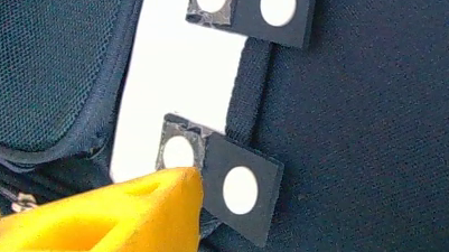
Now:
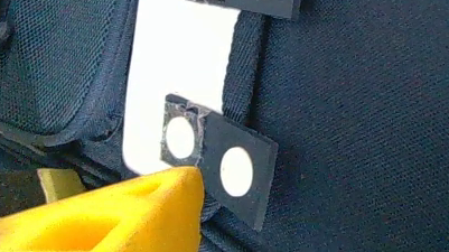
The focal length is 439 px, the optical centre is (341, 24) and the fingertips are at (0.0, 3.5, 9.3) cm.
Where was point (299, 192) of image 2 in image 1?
[301, 210]
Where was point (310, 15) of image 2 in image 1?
[315, 43]
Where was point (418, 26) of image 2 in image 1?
[415, 59]
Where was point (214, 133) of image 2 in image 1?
[217, 153]
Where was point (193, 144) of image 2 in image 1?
[193, 162]
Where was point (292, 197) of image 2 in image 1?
[295, 215]
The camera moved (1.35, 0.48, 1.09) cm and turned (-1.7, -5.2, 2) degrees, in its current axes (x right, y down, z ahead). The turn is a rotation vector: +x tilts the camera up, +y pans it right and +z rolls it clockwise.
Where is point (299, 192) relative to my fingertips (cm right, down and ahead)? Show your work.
Match in image 1: (301, 210)
Lens distortion: small
With the camera's turn undone = (301, 210) rotated by (1.7, 5.2, -2) degrees = (347, 195)
Disparity in x = 347 - 299 = 48 px
Pixels from centre = 347 - 341 = 6 px
Depth = (focal length * move right - pixels from centre * move ahead) / disparity = (439 * 1.35 - 6 * 1.09) / 48 = (592.65 - 6.54) / 48 = 586.11 / 48 = 12.2 cm
Right of the camera = (x - centre x) * depth / focal length = (299 - 341) * 12.2 / 439 = -1.2 cm
Down from the camera = (y - centre y) * depth / focal length = (192 - 24) * 12.2 / 439 = 4.7 cm
From the fingertips = (right, down, depth) - fingertips = (-1.2, 4.7, 12.2) - (0.0, 3.5, 9.3) = (-1.2, 1.2, 2.9) cm
Between the fingers? no
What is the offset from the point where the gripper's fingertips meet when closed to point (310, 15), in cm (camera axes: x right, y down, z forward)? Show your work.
Match in image 1: (315, 43)
Lens distortion: small
With the camera's turn undone = (315, 43) rotated by (1.7, 5.2, -2) degrees = (355, 30)
Disparity in x = 355 - 310 = 45 px
Pixels from centre = 355 - 341 = 14 px
Depth = (focal length * move right - pixels from centre * move ahead) / disparity = (439 * 1.35 - 14 * 1.09) / 45 = (592.65 - 15.26) / 45 = 577.39 / 45 = 12.8 cm
Right of the camera = (x - centre x) * depth / focal length = (310 - 341) * 12.8 / 439 = -0.9 cm
Down from the camera = (y - centre y) * depth / focal length = (15 - 24) * 12.8 / 439 = -0.3 cm
From the fingertips = (right, down, depth) - fingertips = (-0.9, -0.3, 12.8) - (0.0, 3.5, 9.3) = (-0.9, -3.8, 3.5) cm
Between the fingers? no
